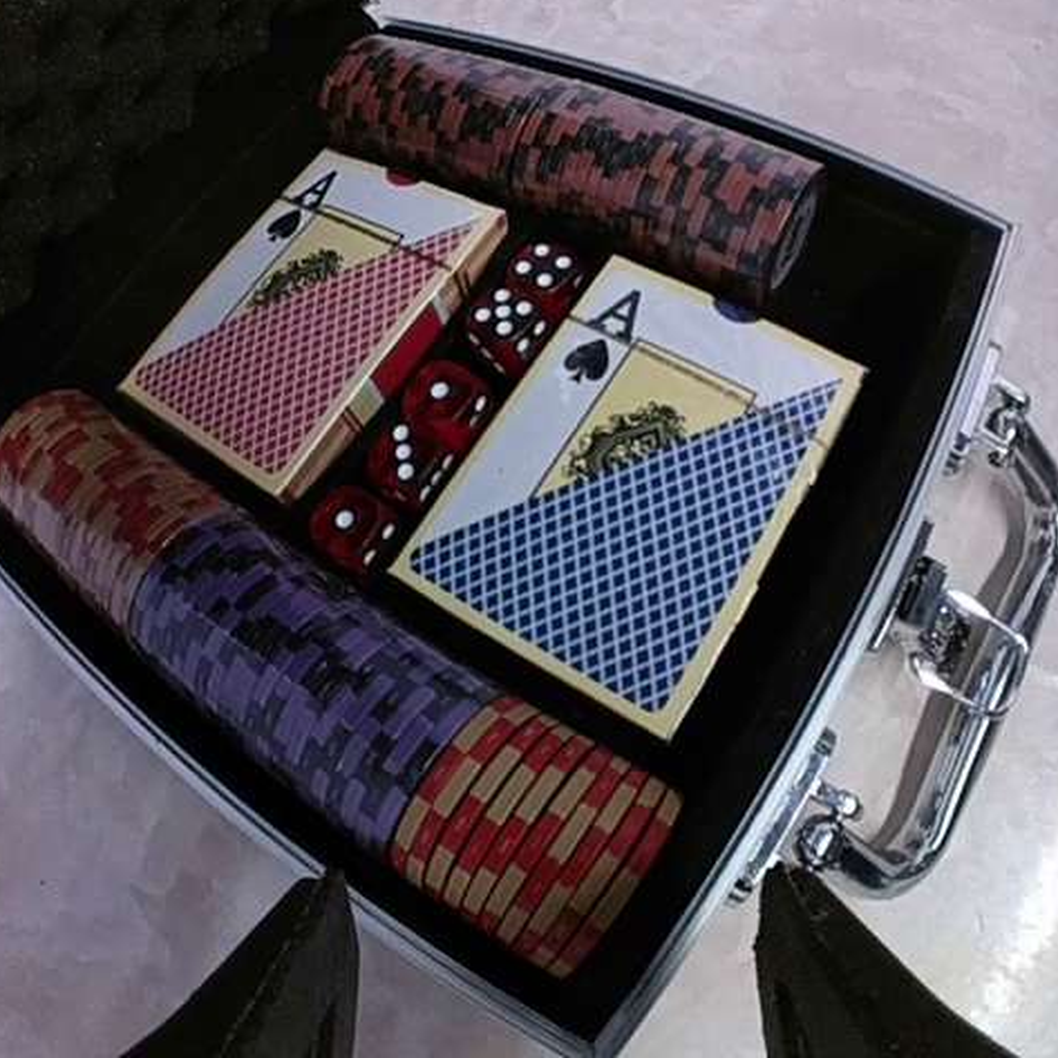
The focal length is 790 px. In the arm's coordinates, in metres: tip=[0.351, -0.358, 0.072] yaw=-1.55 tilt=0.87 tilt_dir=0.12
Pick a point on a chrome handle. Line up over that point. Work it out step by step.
Chrome handle: at (971, 649)
Going straight down, the gripper lands at: (569, 902)
Offset right in the picture ≈ 0.085 m
Offset up in the picture ≈ 0.042 m
Picture right, in the arm's axes = (cos(yaw), sin(yaw)) = (cos(-1.55), sin(-1.55)) = (0.021, -1.000)
Picture up, in the arm's axes = (-sin(yaw), cos(yaw)) = (1.000, 0.021)
Move = offset right * picture right + offset up * picture up = 0.085 * (0.021, -1.000) + 0.042 * (1.000, 0.021) = (0.044, -0.084) m
Goal = tip + move = (0.351, -0.358) + (0.044, -0.084) = (0.395, -0.442) m
Distance to move = sqrt(0.044^2 + (-0.084)^2) = 0.095 m
Lined up to begin with (within 0.02 m)? 0.095 >= 0.02, so no
